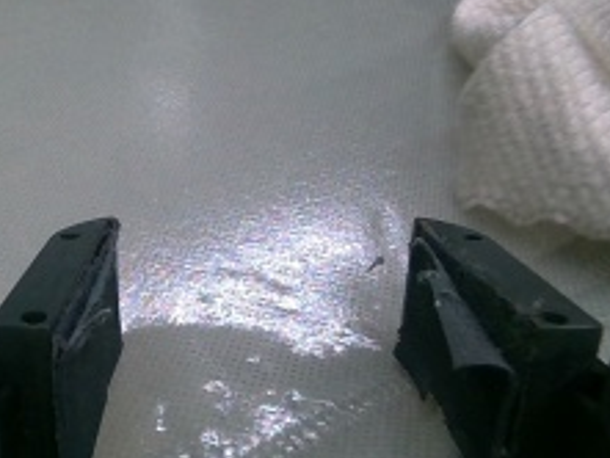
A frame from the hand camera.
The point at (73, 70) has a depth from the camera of 0.182 m.
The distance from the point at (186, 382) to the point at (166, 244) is 0.046 m.
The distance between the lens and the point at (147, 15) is 0.206 m.
